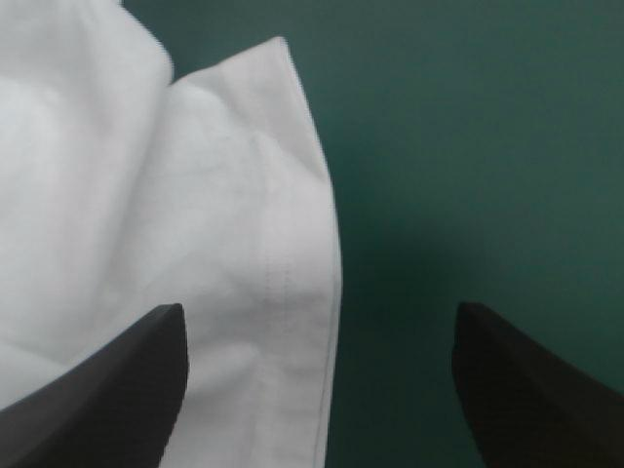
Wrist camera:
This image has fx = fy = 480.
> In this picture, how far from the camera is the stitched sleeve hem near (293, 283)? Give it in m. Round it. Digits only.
0.16
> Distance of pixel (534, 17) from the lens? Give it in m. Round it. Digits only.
0.16
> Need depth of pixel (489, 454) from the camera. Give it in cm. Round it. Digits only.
10
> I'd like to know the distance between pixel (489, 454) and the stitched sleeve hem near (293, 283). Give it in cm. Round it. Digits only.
8
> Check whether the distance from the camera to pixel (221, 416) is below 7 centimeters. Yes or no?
No
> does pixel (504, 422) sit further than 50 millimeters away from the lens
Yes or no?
Yes
